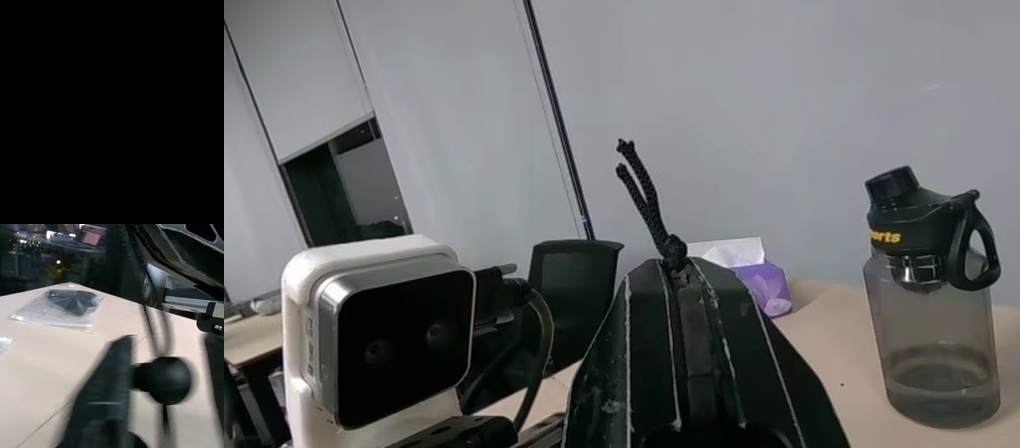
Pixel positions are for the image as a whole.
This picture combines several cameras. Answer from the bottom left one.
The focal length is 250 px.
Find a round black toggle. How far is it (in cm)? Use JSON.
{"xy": [161, 380], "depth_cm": 9.4}
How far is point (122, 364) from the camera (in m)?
0.080
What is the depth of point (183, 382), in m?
0.093
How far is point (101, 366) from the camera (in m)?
0.080
